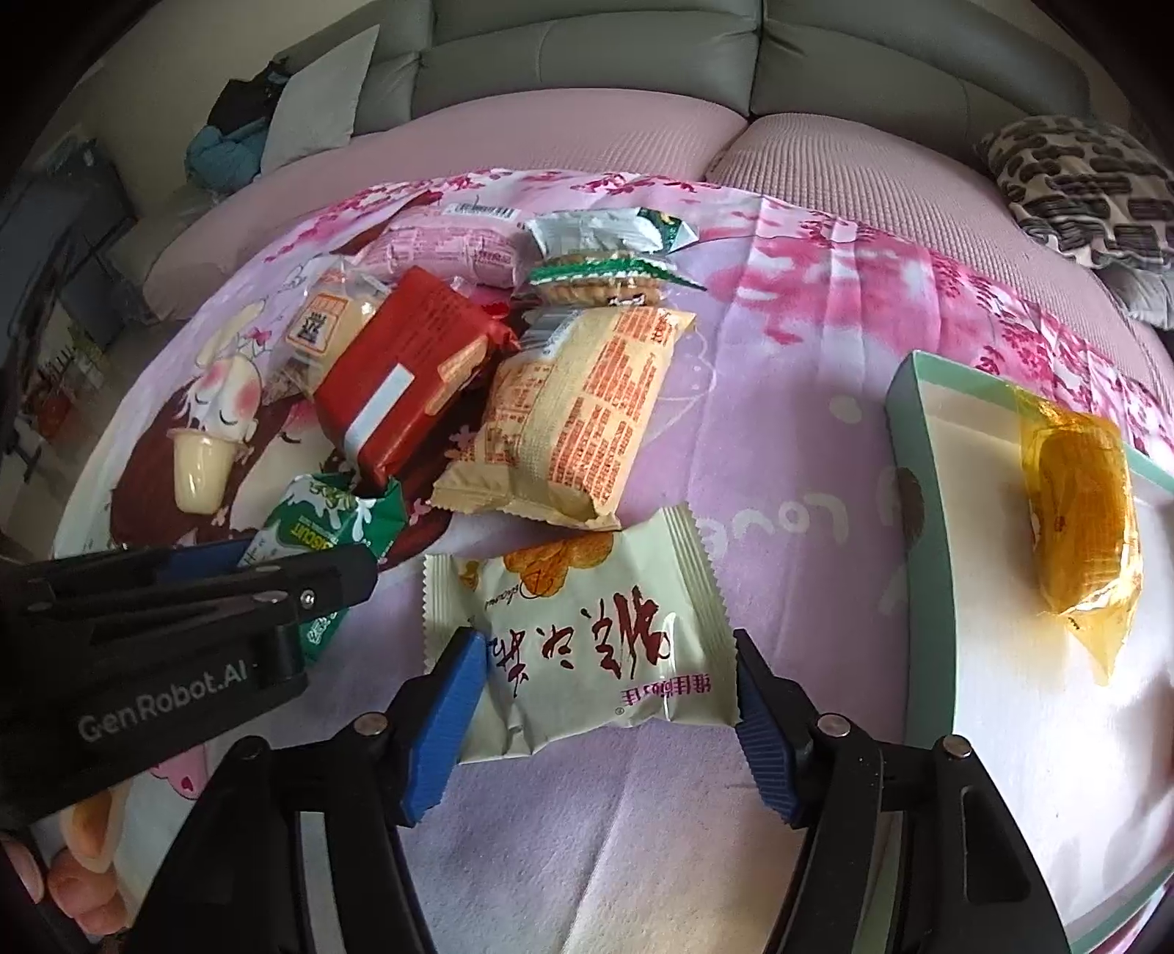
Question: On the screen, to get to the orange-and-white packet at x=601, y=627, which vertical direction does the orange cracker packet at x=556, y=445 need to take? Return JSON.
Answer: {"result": "down"}

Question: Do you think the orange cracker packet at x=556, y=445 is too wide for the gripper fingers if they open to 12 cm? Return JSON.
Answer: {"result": false}

